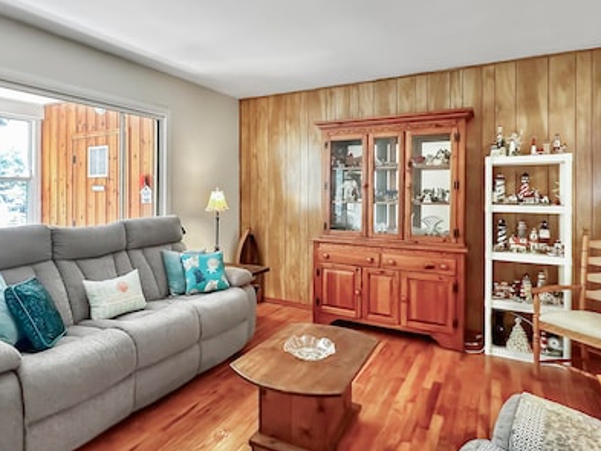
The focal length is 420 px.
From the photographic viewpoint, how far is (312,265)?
4360 mm

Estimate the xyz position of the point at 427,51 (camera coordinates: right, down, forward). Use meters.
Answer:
(1.02, -1.44, 3.44)

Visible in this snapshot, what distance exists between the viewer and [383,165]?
4020 mm

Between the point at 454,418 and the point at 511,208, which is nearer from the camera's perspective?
the point at 454,418

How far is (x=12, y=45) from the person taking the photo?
2.54 meters

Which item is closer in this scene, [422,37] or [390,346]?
[422,37]

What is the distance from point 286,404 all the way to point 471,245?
8.35 ft

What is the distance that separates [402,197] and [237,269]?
1.64 m

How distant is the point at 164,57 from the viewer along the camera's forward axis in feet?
11.1

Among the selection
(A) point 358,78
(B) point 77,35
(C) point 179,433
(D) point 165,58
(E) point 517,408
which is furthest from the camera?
(A) point 358,78

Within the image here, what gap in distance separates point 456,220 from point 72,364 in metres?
3.09

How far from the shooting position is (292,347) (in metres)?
2.41

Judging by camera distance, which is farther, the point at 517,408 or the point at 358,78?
the point at 358,78

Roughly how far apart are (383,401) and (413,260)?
1.37 m

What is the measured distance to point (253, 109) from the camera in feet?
16.3

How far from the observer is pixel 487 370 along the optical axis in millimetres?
3374

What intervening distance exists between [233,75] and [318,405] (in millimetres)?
3108

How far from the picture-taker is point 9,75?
253cm

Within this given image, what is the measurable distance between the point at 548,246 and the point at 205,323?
2805 mm

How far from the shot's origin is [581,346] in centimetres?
352

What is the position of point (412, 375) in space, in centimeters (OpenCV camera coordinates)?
(79, 108, 323)

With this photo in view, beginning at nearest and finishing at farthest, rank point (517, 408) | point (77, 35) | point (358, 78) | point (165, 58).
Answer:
1. point (517, 408)
2. point (77, 35)
3. point (165, 58)
4. point (358, 78)

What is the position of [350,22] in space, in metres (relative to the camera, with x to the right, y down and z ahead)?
(0.33, -1.39, 2.78)
